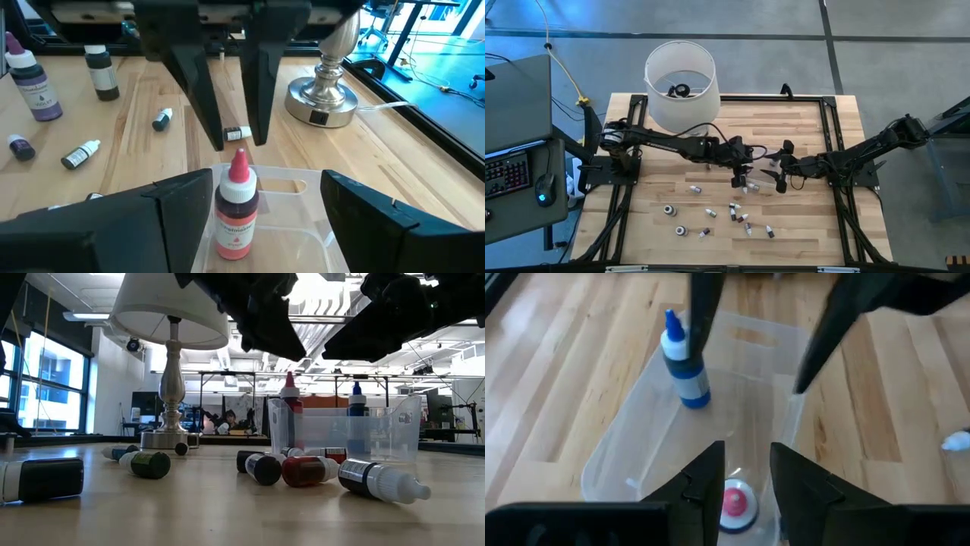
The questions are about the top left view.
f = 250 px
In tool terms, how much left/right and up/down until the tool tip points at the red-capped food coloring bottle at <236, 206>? Left 1.8 cm, then down 5.5 cm.
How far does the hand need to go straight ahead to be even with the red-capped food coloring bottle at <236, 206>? Approx. 5.5 cm.
